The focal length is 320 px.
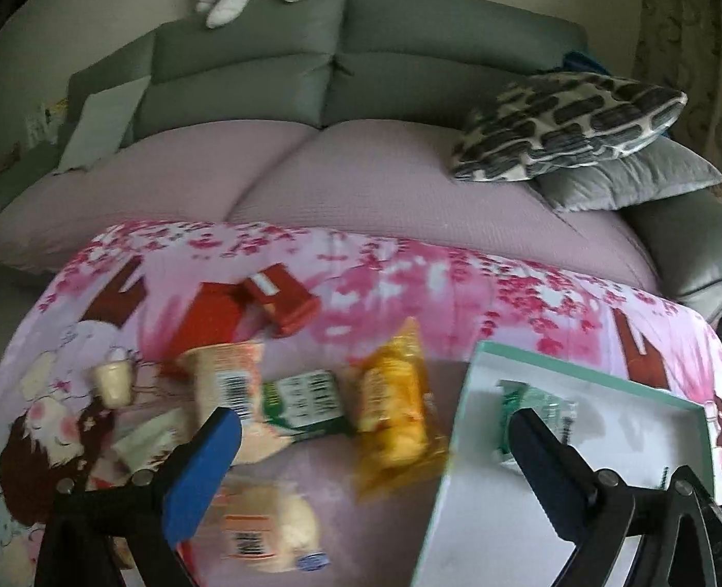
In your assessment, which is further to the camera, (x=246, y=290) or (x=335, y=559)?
(x=246, y=290)

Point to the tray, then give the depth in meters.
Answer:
(575, 374), 0.217 meters

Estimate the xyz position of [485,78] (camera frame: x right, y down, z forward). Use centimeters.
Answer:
(34.2, -62.2, 70.0)

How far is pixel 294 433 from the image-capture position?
193 millimetres

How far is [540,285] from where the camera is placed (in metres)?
0.320

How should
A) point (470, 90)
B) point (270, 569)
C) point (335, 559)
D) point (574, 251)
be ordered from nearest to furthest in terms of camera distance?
point (270, 569)
point (335, 559)
point (574, 251)
point (470, 90)

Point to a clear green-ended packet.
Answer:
(550, 405)

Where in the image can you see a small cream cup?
[112,384]

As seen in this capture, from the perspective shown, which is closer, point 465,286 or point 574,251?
point 465,286

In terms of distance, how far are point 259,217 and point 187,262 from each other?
135mm

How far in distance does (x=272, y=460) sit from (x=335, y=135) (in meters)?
0.696

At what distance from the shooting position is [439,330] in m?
0.275

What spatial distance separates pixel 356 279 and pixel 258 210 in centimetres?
22.7

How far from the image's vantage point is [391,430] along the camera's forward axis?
0.168m

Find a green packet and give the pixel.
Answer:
(306,403)

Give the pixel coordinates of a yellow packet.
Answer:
(391,413)

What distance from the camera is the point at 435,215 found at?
1.351 ft

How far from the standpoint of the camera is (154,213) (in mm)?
465

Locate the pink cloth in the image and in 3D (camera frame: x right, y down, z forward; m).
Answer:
(425,284), at (0.064, -0.009, 0.314)

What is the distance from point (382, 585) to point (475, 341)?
21.1cm

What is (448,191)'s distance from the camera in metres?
0.446

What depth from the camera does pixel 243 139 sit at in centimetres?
69.3

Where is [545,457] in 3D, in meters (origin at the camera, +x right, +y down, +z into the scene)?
(0.054, 0.047, 0.072)
